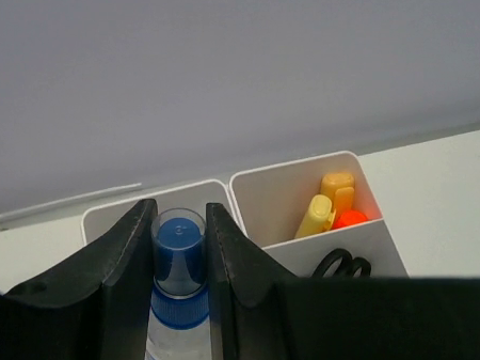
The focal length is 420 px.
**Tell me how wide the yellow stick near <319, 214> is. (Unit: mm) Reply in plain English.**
The width of the yellow stick near <319, 214> is 20 mm.

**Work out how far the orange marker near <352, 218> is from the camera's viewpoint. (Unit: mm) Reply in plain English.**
The distance between the lens and the orange marker near <352, 218> is 283 mm.

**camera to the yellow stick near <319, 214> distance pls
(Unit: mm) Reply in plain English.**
From the lens, the yellow stick near <319, 214> is about 270 mm away.

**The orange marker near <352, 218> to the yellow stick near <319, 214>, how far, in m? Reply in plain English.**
The straight-line distance between the orange marker near <352, 218> and the yellow stick near <319, 214> is 0.030 m.

